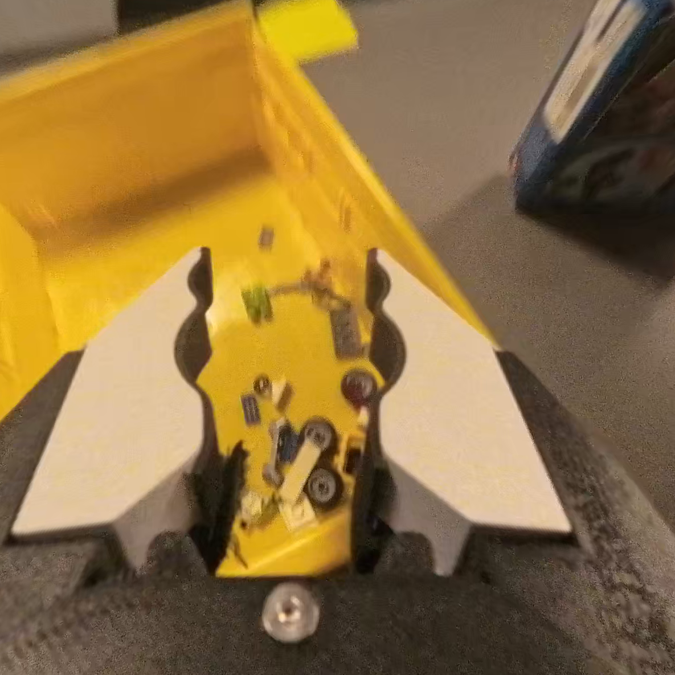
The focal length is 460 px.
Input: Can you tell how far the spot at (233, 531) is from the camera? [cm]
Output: It's about 24.5 centimeters away.
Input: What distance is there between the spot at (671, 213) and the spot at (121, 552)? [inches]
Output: My estimate is 15.0 inches.
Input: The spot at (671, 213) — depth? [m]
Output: Roughly 0.326 meters.
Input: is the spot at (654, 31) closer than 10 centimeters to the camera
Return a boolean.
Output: false
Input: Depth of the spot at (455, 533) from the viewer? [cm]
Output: It's 6.8 centimeters away.
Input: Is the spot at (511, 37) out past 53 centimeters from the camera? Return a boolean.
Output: false
